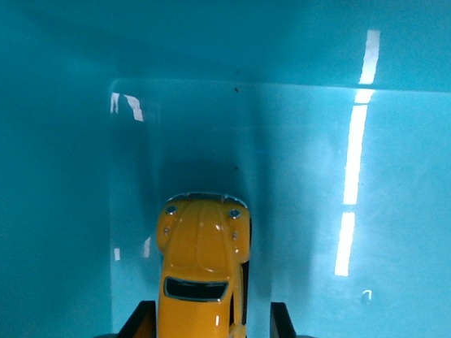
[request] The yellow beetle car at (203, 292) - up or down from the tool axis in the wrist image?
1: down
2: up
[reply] 2
